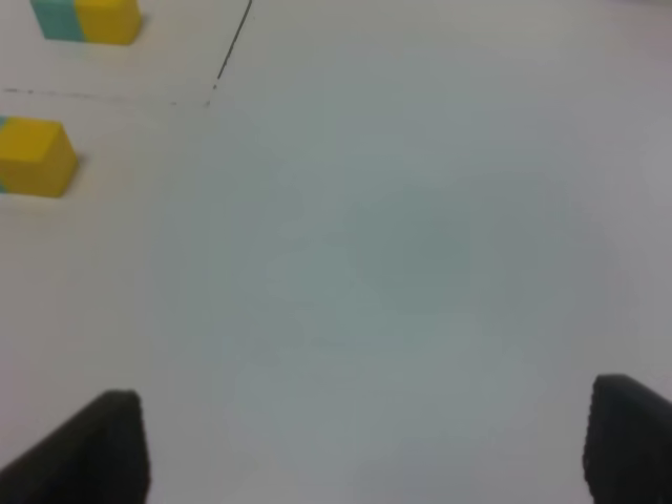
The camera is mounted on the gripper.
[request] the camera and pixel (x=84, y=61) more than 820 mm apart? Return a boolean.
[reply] False
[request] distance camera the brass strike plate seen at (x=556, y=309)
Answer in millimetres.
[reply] Brass strike plate not visible
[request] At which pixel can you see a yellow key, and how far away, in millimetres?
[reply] Yellow key not found
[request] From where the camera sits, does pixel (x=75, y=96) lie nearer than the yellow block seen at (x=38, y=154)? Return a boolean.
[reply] False
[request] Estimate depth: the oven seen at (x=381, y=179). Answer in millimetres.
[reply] No oven visible
